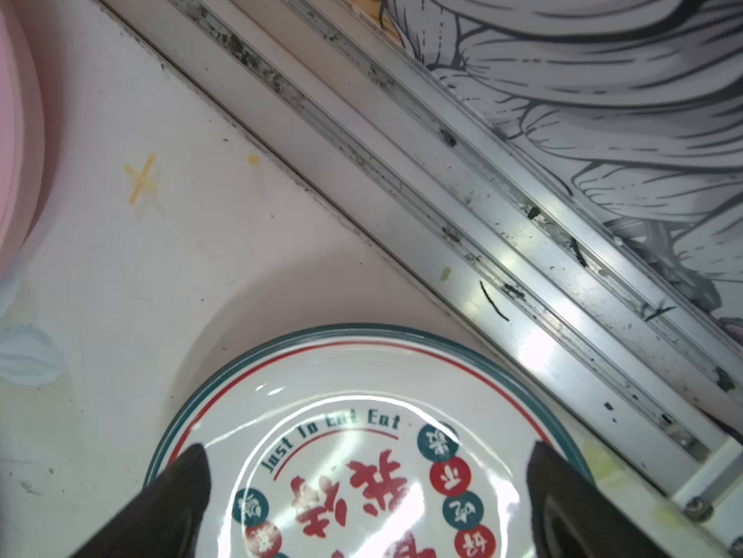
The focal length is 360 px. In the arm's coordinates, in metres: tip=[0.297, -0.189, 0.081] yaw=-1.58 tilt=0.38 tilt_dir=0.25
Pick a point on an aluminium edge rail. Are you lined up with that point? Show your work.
Aluminium edge rail: pixel (503, 263)
Going straight down, the gripper lands at: (377, 375)
Gap right in the picture: about 0.059 m
Gap up in the picture: about 0.040 m
Picture right, in the arm's axes = (cos(yaw), sin(yaw)) = (cos(-1.58), sin(-1.58)) = (-0.009, -1.000)
Picture up, in the arm's axes = (-sin(yaw), cos(yaw)) = (1.000, -0.009)
Move = gap right * picture right + gap up * picture up = 0.059 * (-0.009, -1.000) + 0.040 * (1.000, -0.009) = (0.039, -0.059) m
Target = tip + move = (0.297, -0.189) + (0.039, -0.059) = (0.336, -0.248) m
Length of the move = sqrt(0.039^2 + (-0.059)^2) = 0.071 m
Lined up (within 0.02 m)? 0.071 >= 0.02, so no
